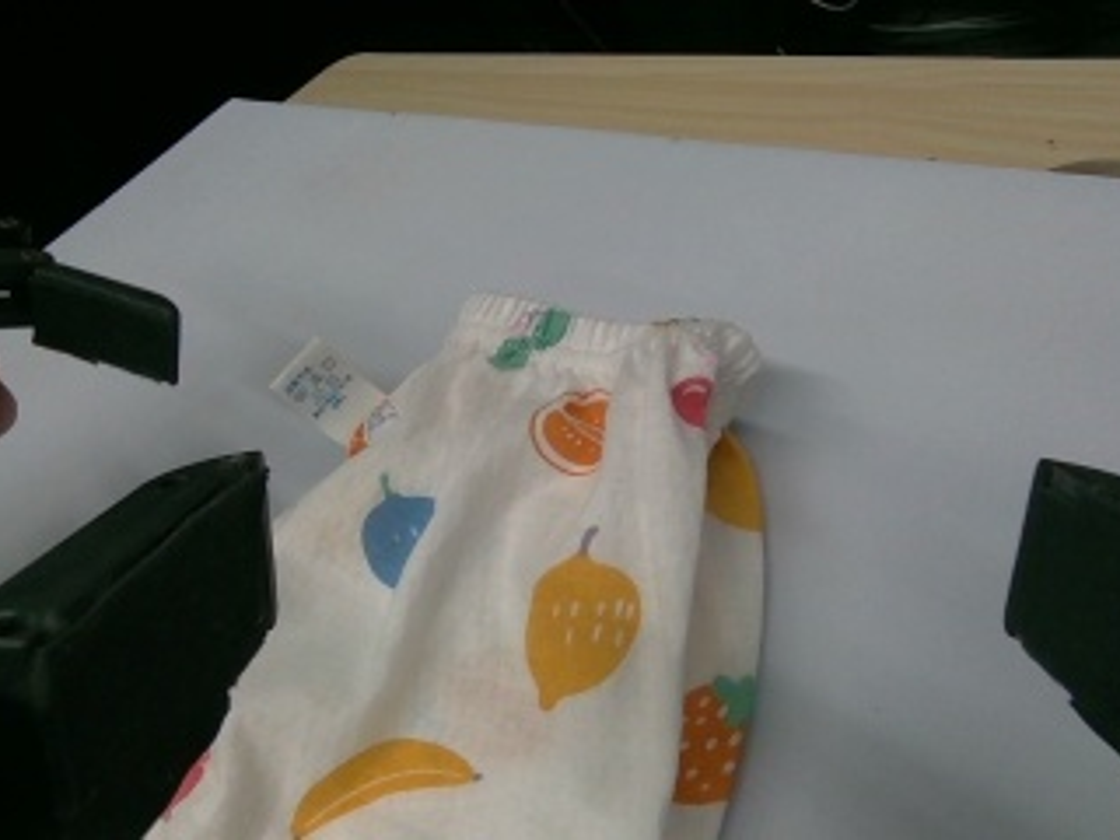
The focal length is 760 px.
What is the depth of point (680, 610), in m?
0.154
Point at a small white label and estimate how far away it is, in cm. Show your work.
Pixel: (316, 383)
Endpoints: (292, 361), (361, 420)
Apparent size = √((361 - 292)² + (420 - 361)²) = 91 px
Actual size ≈ 2.8 cm
Distance from the camera = focal length × actual size / apparent size = 760 × 2.8 / 91 = 23.4 cm
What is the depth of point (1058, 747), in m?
0.135
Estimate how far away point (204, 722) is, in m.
0.069
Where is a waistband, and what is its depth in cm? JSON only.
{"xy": [610, 327], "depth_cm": 21.3}
